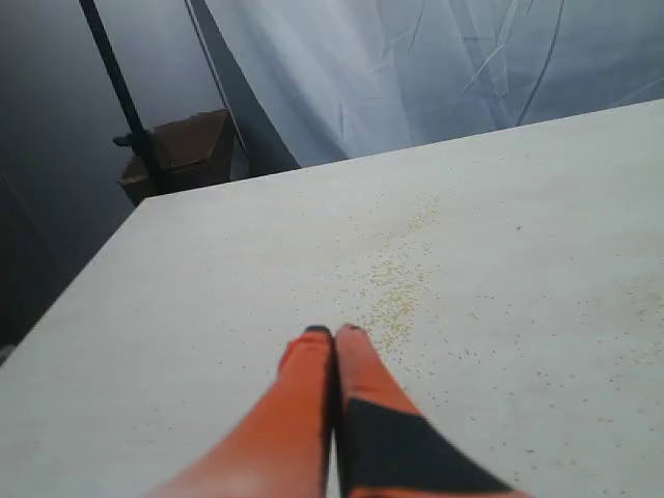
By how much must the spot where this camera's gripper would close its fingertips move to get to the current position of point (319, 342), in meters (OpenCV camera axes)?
(-0.004, -0.008, -0.015)

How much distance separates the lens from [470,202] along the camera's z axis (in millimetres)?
527

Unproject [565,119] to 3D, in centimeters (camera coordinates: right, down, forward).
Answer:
(28.9, -13.0, 63.2)

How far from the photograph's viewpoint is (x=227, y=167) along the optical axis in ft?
2.930

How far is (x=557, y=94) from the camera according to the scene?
76.2cm

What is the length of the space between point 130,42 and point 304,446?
41.56 inches

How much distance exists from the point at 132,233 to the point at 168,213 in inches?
2.17

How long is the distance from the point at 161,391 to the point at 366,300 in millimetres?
182

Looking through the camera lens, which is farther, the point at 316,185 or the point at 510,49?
the point at 510,49

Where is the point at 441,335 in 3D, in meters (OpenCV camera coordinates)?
(0.083, 0.082, 0.380)

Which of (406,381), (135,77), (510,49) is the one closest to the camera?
(406,381)

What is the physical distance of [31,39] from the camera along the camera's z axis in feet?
3.138

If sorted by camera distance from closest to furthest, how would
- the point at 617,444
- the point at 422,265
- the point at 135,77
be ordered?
the point at 617,444 < the point at 422,265 < the point at 135,77

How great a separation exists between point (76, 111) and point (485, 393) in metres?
0.973

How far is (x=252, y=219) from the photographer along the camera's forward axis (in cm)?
62.8

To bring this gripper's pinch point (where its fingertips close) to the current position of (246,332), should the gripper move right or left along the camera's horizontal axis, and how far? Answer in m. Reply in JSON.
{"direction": "left", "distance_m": 0.075}

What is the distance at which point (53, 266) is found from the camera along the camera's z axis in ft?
4.084

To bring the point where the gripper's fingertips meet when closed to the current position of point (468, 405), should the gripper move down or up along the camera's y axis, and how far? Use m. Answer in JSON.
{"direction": "down", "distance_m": 0.081}

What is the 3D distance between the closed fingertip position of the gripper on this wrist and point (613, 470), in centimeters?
22.9

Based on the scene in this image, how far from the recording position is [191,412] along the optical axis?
15.11 inches

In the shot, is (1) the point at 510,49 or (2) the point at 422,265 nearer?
(2) the point at 422,265

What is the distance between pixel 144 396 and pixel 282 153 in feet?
2.036

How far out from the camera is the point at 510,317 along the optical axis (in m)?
0.378

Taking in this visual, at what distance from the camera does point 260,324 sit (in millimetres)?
449

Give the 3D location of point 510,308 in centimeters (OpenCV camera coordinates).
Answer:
(13.6, 6.2, 38.6)

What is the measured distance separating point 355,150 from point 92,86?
20.86 inches

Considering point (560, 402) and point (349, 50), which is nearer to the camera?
point (560, 402)
